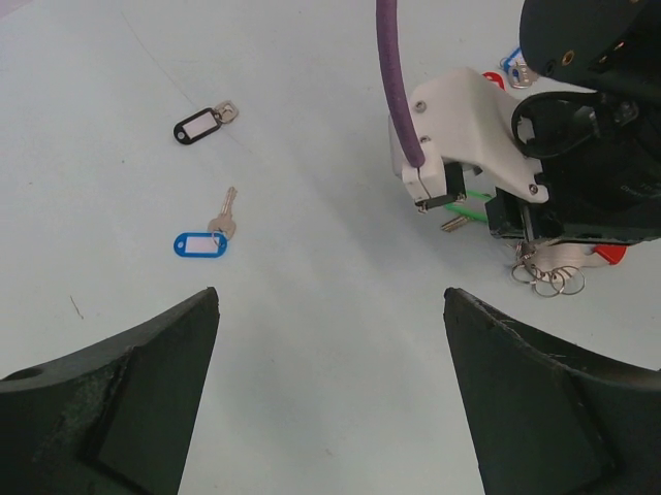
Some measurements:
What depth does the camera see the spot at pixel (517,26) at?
404 mm

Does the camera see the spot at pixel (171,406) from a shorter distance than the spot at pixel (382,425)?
yes

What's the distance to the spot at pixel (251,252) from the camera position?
347 mm

